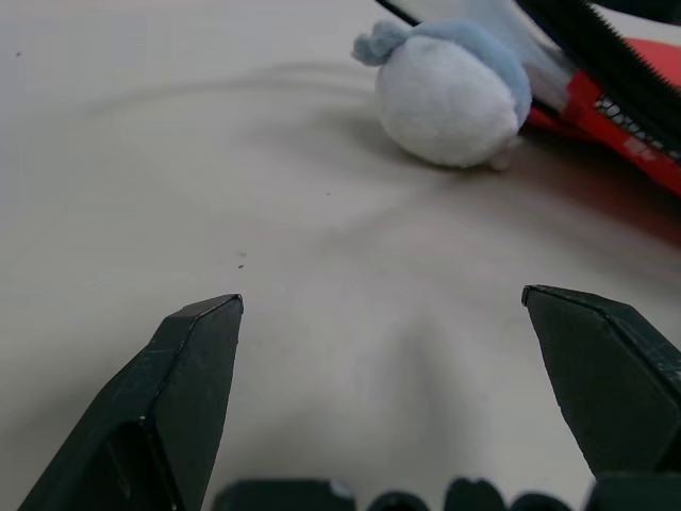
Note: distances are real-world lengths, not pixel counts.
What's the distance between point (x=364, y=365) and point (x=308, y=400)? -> roughly 0.9 inches
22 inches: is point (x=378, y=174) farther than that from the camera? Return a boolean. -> false
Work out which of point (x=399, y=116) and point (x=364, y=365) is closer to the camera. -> point (x=364, y=365)
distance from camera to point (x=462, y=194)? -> roughly 8.5 inches
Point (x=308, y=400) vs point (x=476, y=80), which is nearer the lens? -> point (x=308, y=400)
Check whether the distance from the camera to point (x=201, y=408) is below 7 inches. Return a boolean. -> true
